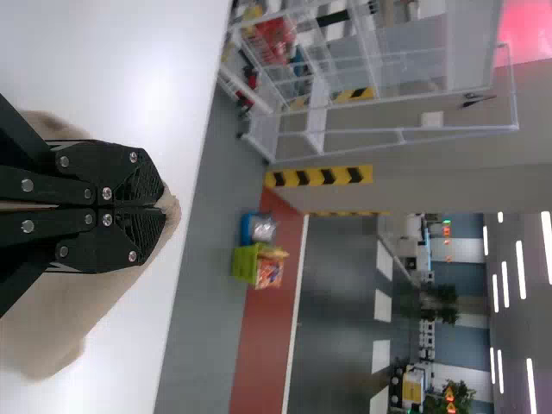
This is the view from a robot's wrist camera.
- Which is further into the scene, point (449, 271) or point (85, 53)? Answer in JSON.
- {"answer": "point (449, 271)"}
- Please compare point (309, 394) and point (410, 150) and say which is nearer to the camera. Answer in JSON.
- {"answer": "point (410, 150)"}
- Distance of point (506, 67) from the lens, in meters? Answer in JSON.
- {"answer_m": 2.10}
